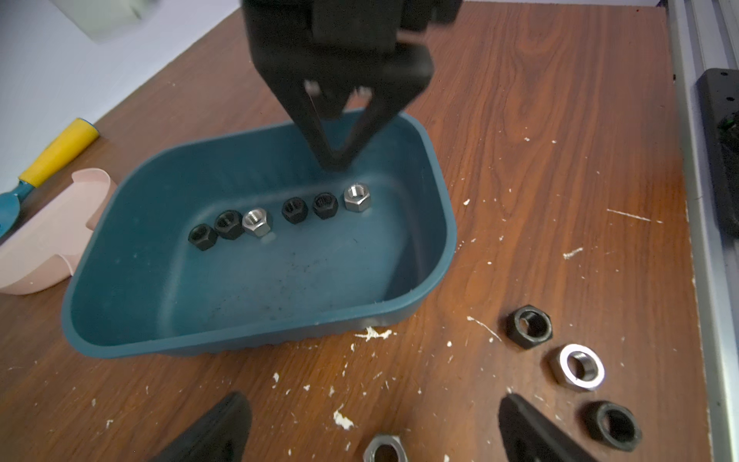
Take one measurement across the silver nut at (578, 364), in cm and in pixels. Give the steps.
Actual size ≈ 2.6 cm
Opposite edges: (571, 388), (585, 347)
Size in the image = √((585 - 571)² + (388 - 347)²) = 43 px
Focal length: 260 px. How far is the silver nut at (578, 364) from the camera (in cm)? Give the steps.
Distance = focal length · actual size / size in the image = 260 · 2.6 / 43 = 15.7 cm
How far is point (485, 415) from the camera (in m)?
0.162
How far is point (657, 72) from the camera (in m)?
0.294
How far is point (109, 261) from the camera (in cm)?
19.3
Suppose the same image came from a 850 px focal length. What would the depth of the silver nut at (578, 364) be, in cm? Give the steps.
Distance = focal length · actual size / size in the image = 850 · 2.6 / 43 = 51.4 cm
